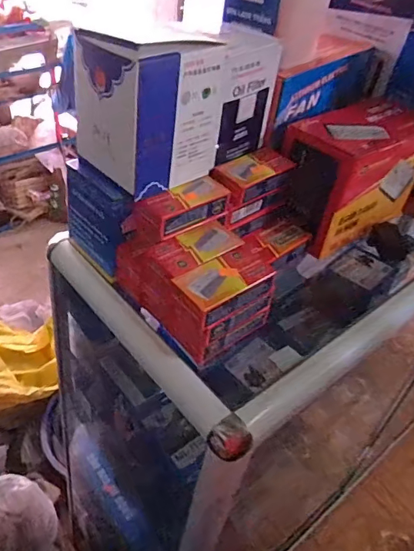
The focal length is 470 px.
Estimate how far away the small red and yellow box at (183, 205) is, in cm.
56.3
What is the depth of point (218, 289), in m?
0.490
